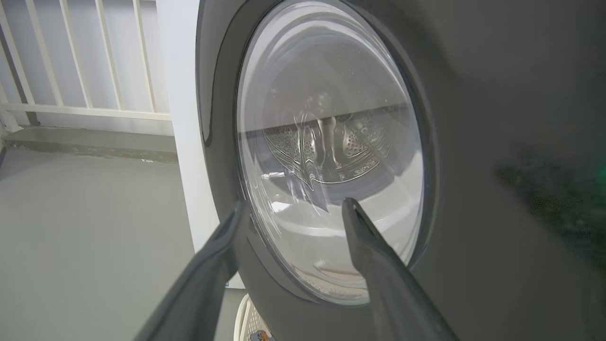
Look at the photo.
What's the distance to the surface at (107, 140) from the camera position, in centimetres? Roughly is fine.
125cm
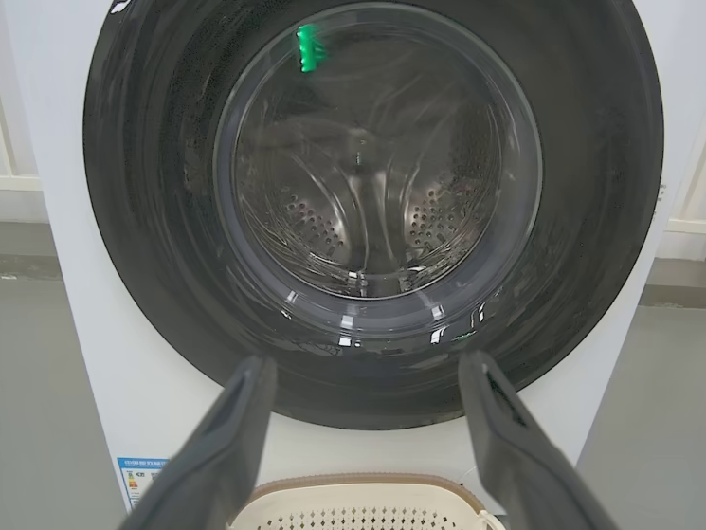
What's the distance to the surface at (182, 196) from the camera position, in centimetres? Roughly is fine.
42cm
